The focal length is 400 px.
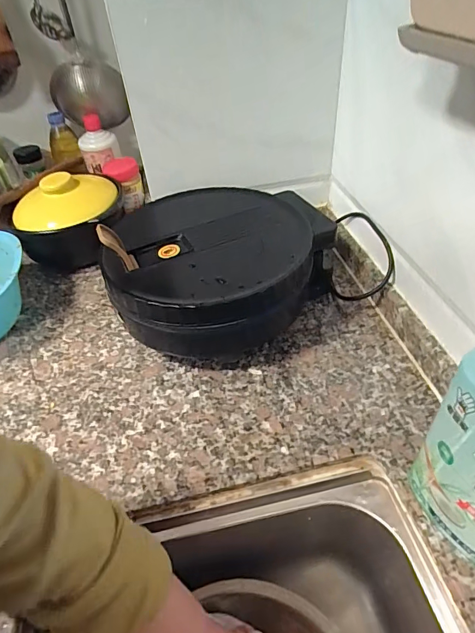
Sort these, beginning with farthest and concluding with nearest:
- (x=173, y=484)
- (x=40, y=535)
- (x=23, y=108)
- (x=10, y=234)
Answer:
(x=23, y=108), (x=10, y=234), (x=173, y=484), (x=40, y=535)

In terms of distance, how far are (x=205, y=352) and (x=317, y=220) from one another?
255 mm

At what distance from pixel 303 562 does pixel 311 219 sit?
0.47m

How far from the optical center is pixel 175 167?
3.011 feet

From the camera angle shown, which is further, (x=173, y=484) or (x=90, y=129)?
(x=90, y=129)

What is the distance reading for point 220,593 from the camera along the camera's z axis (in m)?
0.49

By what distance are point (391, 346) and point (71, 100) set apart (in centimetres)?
83.8

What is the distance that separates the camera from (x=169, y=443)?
1.560ft

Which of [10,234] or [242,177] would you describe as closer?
[10,234]

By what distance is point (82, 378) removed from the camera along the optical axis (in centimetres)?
56.1

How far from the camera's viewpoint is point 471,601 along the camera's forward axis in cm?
34.5

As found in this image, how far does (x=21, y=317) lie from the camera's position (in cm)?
66.1

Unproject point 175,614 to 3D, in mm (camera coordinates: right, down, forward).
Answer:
(-52, 250, 338)

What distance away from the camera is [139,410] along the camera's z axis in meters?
0.51

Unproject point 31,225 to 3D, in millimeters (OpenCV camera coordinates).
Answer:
(-387, -172, 756)

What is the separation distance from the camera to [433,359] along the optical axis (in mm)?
496

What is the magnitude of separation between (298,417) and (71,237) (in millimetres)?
492

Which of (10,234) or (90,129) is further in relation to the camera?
(90,129)

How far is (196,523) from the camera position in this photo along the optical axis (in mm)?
438

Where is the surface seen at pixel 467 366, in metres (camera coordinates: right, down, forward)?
(0.168, 0.037, 0.294)

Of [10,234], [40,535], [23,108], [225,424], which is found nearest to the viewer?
[40,535]

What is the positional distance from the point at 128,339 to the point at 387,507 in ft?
1.34

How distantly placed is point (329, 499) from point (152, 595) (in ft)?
0.73
